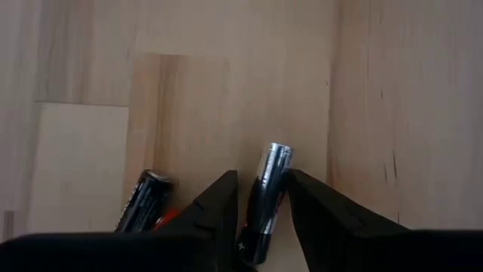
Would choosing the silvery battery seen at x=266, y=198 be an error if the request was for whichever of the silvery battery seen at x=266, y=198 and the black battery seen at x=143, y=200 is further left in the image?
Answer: Yes.
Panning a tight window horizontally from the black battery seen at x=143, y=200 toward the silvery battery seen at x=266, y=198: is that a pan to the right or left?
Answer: Right.
